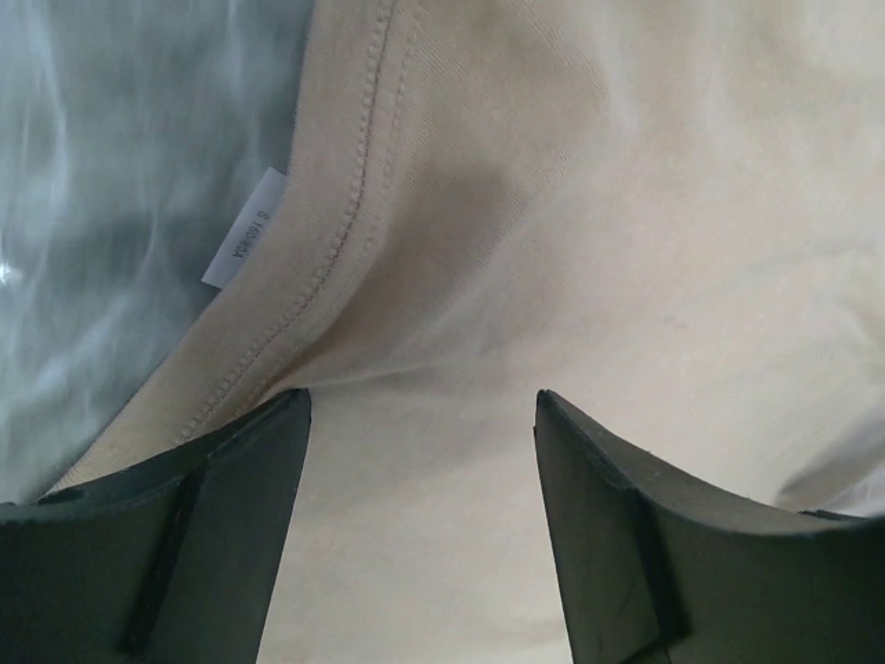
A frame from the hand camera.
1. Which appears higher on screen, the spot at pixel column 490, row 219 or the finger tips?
the spot at pixel column 490, row 219
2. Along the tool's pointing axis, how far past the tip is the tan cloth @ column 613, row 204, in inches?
approx. 2.4 inches
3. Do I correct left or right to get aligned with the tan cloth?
right
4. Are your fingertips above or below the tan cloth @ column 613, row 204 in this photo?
below
